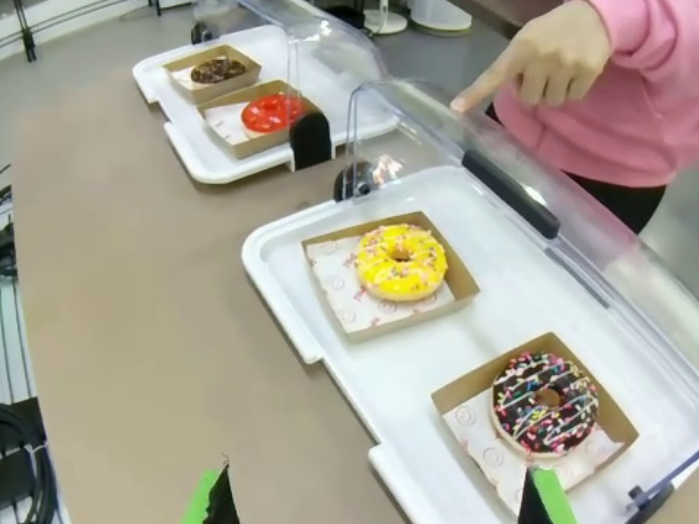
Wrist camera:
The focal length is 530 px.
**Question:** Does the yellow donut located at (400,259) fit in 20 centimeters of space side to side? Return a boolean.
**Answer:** True

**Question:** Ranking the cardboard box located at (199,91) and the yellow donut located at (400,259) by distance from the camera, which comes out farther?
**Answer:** Between the cardboard box located at (199,91) and the yellow donut located at (400,259), the greater distance from the camera belongs to the cardboard box.

